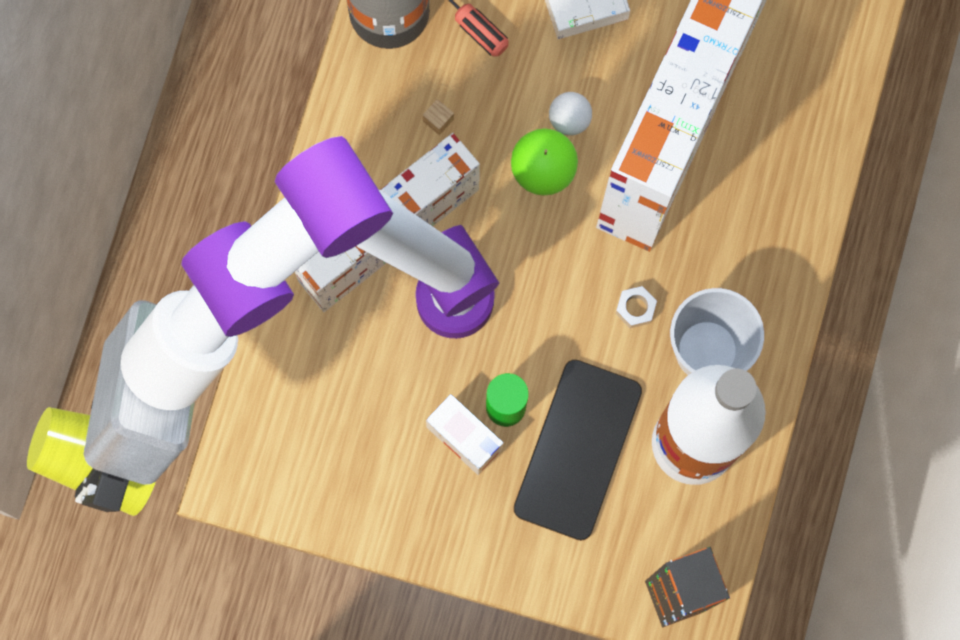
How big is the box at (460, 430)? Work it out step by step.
Real size ≈ 6.5 cm
Opposite edges: (437, 409), (491, 459)
Size in the image = √((491 - 437)² + (459 - 409)²) = 74 px
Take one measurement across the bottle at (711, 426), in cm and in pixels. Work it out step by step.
Real size ≈ 7.2 cm
Opposite edges: (676, 391), (740, 455)
Size in the image = √((740 - 676)² + (455 - 391)²) = 91 px
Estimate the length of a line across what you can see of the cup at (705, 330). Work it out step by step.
Real size ≈ 8.2 cm
Opposite edges: (671, 333), (762, 327)
Size in the image = √((762 - 671)² + (333 - 327)²) = 91 px
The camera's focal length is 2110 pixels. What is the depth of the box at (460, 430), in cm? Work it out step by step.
Distance from the camera = focal length × real size / size in the image = 2110 × 6.5 / 74 = 185.3 cm
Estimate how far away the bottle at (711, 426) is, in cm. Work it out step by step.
Distance from the camera = focal length × real size / size in the image = 2110 × 7.2 / 91 = 166.9 cm
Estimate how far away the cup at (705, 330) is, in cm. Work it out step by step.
Distance from the camera = focal length × real size / size in the image = 2110 × 8.2 / 91 = 190.1 cm
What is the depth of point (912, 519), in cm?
219.8
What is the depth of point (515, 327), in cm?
191.3
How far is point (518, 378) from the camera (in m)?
1.828
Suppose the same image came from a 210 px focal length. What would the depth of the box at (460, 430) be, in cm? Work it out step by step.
Distance from the camera = focal length × real size / size in the image = 210 × 6.5 / 74 = 18.4 cm
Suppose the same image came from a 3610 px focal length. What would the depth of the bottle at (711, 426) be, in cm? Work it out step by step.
Distance from the camera = focal length × real size / size in the image = 3610 × 7.2 / 91 = 285.6 cm
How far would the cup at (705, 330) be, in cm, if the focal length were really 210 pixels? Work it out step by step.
Distance from the camera = focal length × real size / size in the image = 210 × 8.2 / 91 = 18.9 cm
